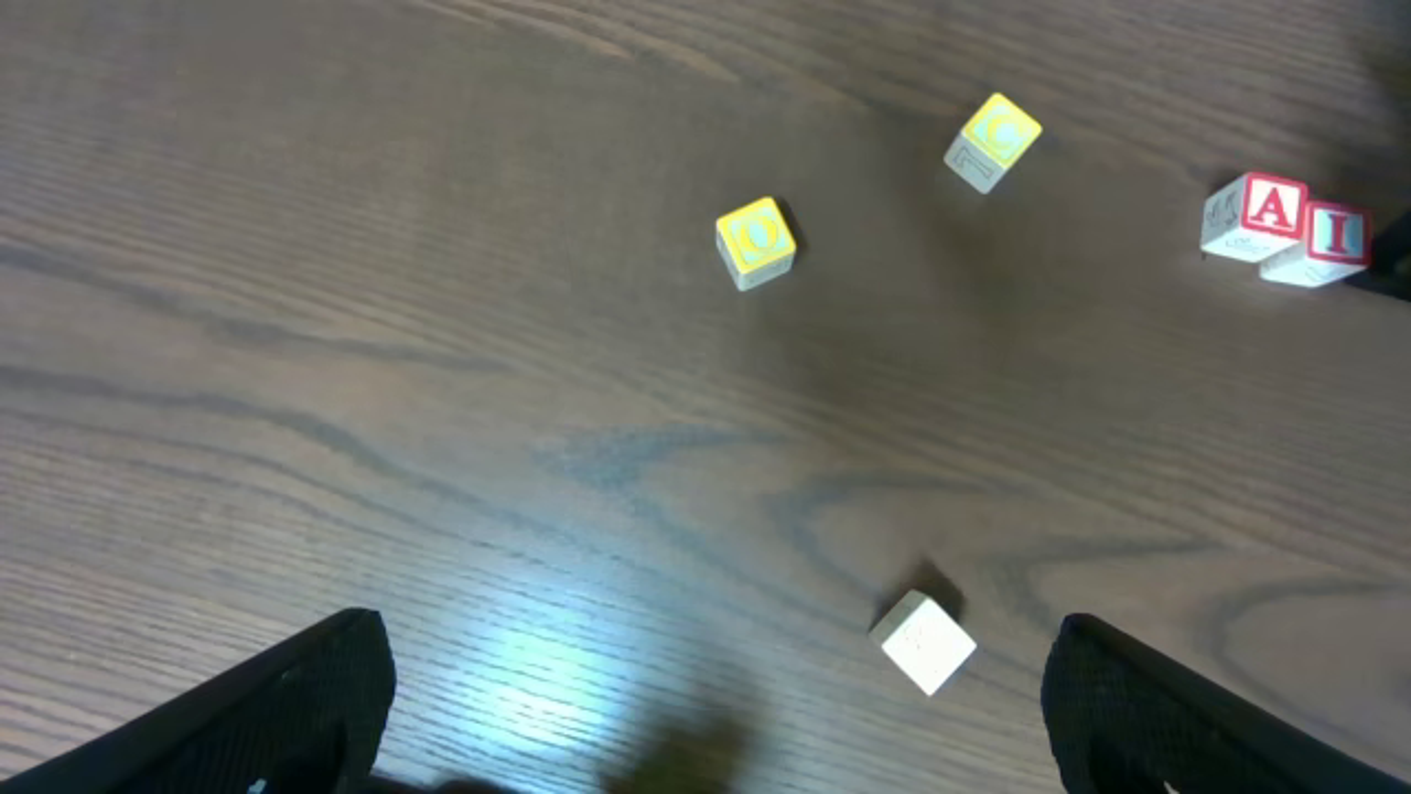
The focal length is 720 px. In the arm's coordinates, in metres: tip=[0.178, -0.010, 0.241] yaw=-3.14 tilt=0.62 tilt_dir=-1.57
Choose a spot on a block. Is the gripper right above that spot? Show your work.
Block: at (918, 636)
Spot straight below the gripper: (706, 555)
Gap right in the image ~ 0.093 m
Gap up in the image ~ -0.032 m
Image right, in the arm's axes = (cos(yaw), sin(yaw)) = (cos(-3.14), sin(-3.14)) = (-1.000, -0.002)
Image up, in the arm's axes = (-sin(yaw), cos(yaw)) = (0.002, -1.000)
Move = gap right * image right + gap up * image up = 0.093 * (-1.000, -0.002) + (-0.032) * (0.002, -1.000) = (-0.093, 0.032) m
New position = tip + move = (0.178, -0.010) + (-0.093, 0.032) = (0.085, 0.022) m
Distance to move = sqrt((-0.093)**2 + 0.032**2) = 0.098 m
Lined up (within 0.02 m)? 0.098 >= 0.02, so no
